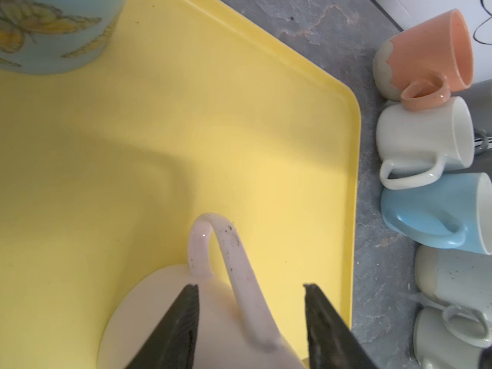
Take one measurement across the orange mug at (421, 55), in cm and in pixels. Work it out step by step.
Physical span ≈ 10.1 cm
Edges: (409, 29), (444, 103)
Span in the image = √((444 − 409)² + (103 − 29)²) = 82 px
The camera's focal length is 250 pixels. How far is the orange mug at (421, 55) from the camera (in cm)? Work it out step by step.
Depth = focal length × physical span ÷ span in the image = 250 × 10.1 ÷ 82 = 30.8 cm
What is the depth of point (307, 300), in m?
0.088
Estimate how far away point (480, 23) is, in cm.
45.8
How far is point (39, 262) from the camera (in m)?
0.127
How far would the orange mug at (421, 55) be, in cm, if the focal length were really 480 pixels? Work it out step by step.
Depth = focal length × physical span ÷ span in the image = 480 × 10.1 ÷ 82 = 59.1 cm
